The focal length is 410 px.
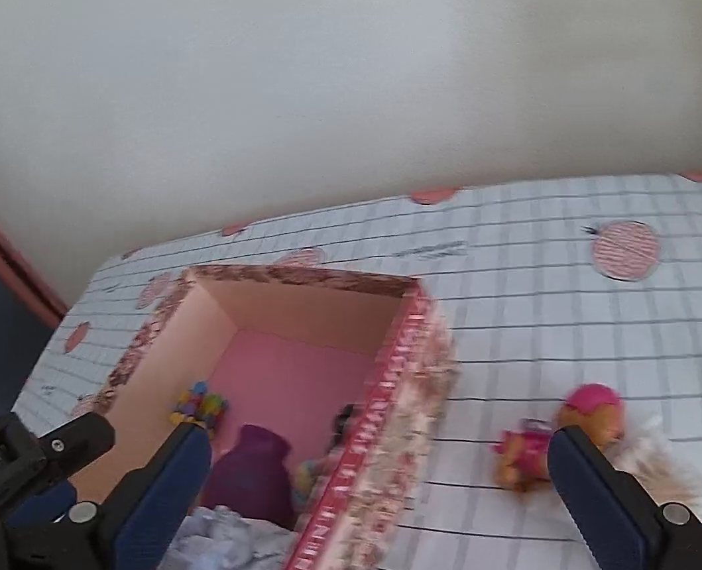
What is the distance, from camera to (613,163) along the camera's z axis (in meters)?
0.388

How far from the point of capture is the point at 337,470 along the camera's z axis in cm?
17.0

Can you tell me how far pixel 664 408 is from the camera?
191mm

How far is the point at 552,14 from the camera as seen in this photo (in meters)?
0.297

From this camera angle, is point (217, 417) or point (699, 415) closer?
point (699, 415)

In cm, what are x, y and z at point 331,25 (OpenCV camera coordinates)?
(-2.2, -26.3, 35.3)

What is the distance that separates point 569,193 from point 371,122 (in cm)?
22.6

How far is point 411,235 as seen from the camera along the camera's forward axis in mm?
386

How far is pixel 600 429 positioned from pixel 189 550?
0.729 feet

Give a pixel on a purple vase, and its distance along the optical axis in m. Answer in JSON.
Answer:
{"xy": [253, 472], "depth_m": 0.209}

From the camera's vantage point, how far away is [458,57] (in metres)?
0.357

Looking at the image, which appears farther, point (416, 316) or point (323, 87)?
point (323, 87)

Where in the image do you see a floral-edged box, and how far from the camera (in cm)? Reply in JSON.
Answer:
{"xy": [402, 416], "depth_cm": 20.7}

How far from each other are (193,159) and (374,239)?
0.290 meters

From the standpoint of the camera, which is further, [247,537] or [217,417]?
[217,417]

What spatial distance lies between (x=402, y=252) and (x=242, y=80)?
26.9 cm

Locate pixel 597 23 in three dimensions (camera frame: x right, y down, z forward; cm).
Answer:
(24.0, -26.1, 28.6)

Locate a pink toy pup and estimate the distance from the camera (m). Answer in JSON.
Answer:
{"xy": [532, 453], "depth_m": 0.196}

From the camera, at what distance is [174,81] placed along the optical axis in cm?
42.2

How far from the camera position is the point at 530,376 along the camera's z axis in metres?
0.242
